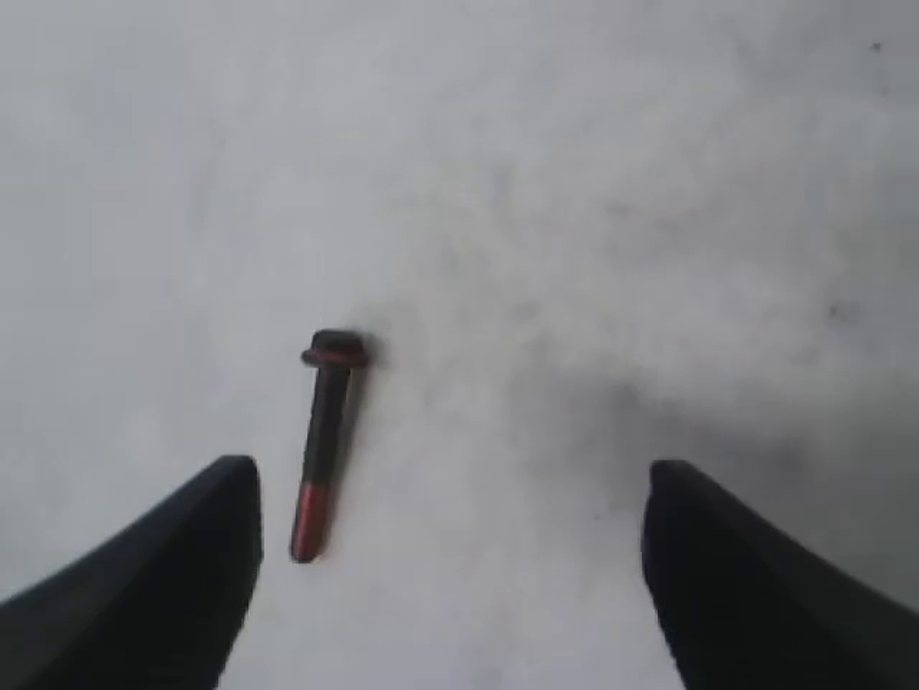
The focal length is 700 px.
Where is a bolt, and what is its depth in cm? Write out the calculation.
Pixel: (322, 446)
Edges: (291, 531), (342, 331)
Size in pixels = sqrt((342 - 291)**2 + (531 - 331)**2) = 206 px
Physical size ~ 6.9 cm
Distance from the camera = focal length * physical size / size in pixels = 700 * 6.9 / 206 = 23.4 cm
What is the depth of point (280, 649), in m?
0.241
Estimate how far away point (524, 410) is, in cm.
20.3
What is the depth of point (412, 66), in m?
0.221
